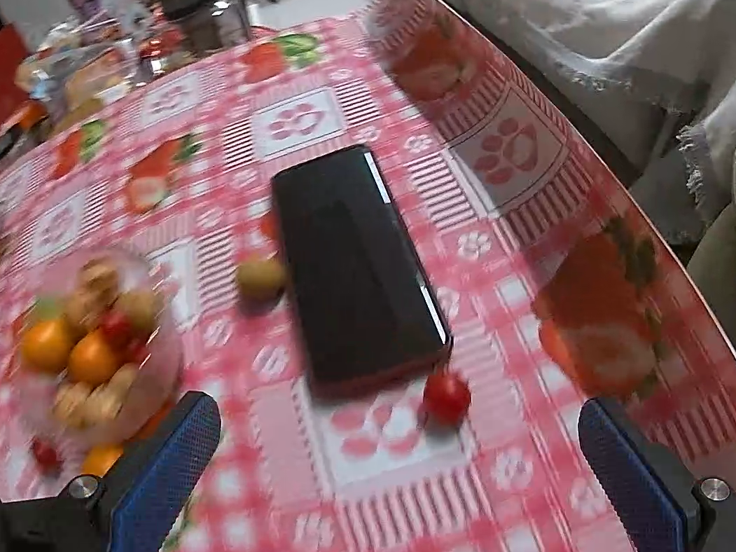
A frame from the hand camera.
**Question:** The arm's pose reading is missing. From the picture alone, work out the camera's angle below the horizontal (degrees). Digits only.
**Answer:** 57

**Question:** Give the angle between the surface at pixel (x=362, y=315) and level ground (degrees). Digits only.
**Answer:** 2

